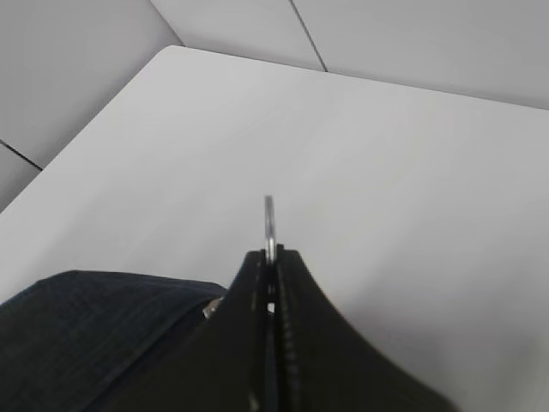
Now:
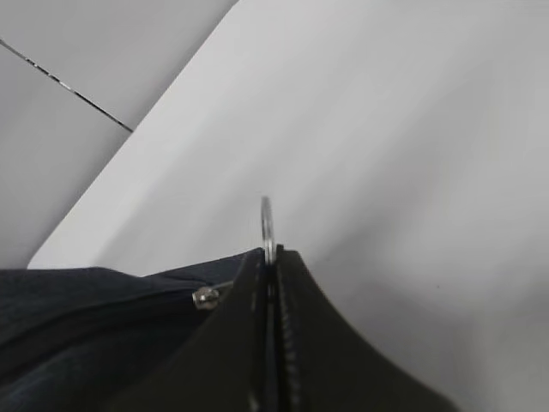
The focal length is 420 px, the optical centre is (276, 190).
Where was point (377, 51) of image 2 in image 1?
[321, 115]
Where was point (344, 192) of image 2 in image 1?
[298, 243]
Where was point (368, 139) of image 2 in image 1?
[318, 195]
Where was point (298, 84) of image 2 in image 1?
[243, 136]
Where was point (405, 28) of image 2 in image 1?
[345, 98]
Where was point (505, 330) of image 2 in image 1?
[455, 371]
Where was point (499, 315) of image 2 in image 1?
[449, 358]
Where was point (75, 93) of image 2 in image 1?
out of view
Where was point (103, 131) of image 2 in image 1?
[13, 164]
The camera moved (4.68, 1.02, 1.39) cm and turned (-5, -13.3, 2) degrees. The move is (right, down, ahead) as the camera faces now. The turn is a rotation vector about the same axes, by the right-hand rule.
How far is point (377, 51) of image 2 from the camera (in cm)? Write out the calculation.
In image 1: (321, 115)
Lens distortion: small
With the camera's turn undone = (321, 115) rotated by (5, 13.3, -2) degrees = (423, 68)
Parallax in x = 423 - 377 = 46 px
Pixels from centre = 423 - 276 = 147 px
Depth = (focal length * move right - pixels from centre * move ahead) / parallax = (420 * 4.68 - 147 * 1.39) / 46 = (1965.6 - 204.33) / 46 = 1761.27 / 46 = 38.3 cm
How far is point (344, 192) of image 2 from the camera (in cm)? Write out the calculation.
In image 1: (298, 243)
Lens distortion: small
With the camera's turn undone = (298, 243) rotated by (5, 13.3, -2) degrees = (400, 205)
Parallax in x = 400 - 344 = 56 px
Pixels from centre = 400 - 276 = 124 px
Depth = (focal length * move right - pixels from centre * move ahead) / parallax = (420 * 4.68 - 124 * 1.39) / 56 = (1965.6 - 172.36) / 56 = 1793.24 / 56 = 32.0 cm
